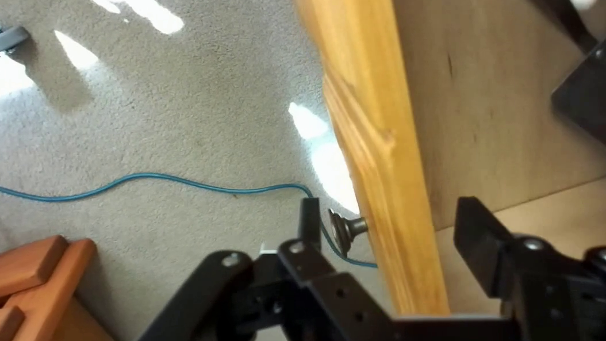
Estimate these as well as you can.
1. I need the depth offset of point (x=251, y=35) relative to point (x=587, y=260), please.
0.67m.
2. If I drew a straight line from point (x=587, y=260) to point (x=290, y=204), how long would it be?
0.87m.
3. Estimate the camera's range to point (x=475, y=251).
0.15m.
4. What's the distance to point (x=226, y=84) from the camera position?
0.83m.
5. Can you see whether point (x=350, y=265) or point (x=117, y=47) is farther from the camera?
Point (x=350, y=265).
